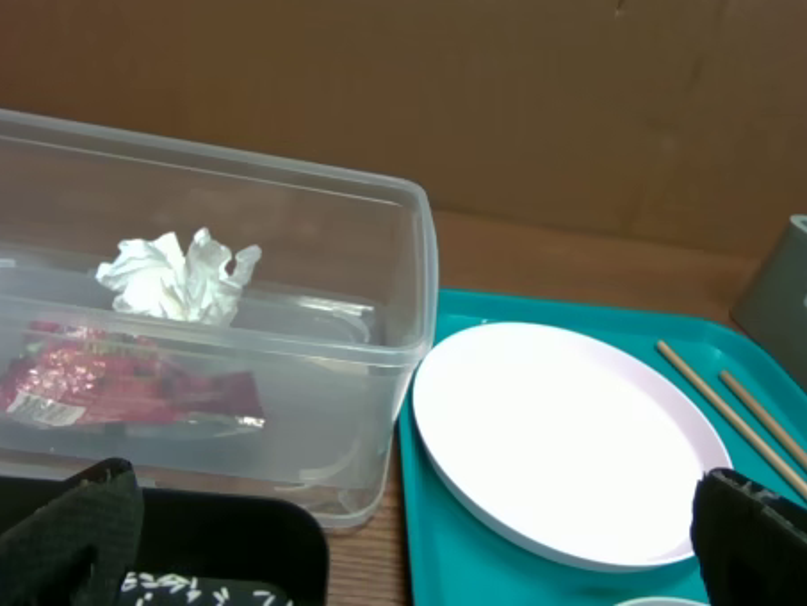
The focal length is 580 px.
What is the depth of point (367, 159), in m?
0.593
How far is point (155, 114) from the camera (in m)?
0.564
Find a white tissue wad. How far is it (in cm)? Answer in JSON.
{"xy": [175, 286], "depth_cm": 33.1}
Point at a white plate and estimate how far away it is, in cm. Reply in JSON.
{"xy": [574, 446], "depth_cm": 33.9}
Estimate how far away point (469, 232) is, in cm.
58.6
